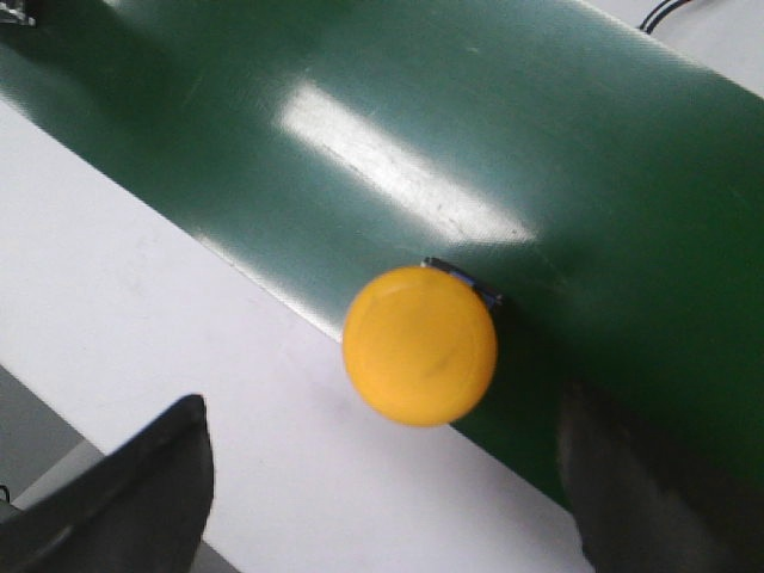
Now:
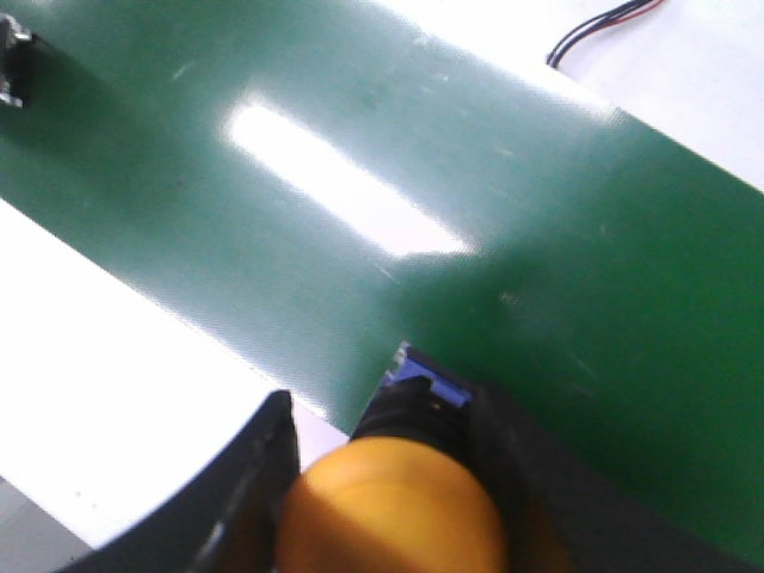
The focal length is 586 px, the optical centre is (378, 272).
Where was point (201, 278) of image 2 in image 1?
[290, 247]
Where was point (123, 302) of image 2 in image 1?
[207, 273]
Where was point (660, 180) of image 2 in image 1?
out of view
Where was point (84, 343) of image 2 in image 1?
[170, 311]
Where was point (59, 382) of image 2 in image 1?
[146, 348]
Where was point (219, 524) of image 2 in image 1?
on the gripper
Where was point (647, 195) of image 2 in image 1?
[759, 164]
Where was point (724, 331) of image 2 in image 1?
out of view
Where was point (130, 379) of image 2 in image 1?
[213, 347]
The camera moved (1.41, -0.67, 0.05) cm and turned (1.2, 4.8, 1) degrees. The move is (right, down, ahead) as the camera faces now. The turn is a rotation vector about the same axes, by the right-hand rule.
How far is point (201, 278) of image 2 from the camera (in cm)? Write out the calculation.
In image 1: (290, 247)
Lens distortion: small
Without the rotation = (290, 247) rotated by (-1.2, -4.8, -1) degrees = (239, 261)
Disparity in x = 239 - 201 = 38 px
Pixels from centre = 239 - 378 = -139 px
Depth = (focal length * move right - pixels from centre * move ahead) / disparity = (586 * 1.41 - (-139) * 0.05) / 38 = (826.26 - (-6.95)) / 38 = 833.21 / 38 = 21.9 cm
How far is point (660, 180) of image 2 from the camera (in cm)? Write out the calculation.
In image 1: out of view, so can't triangulate
Estimated depth: about 20.0 cm
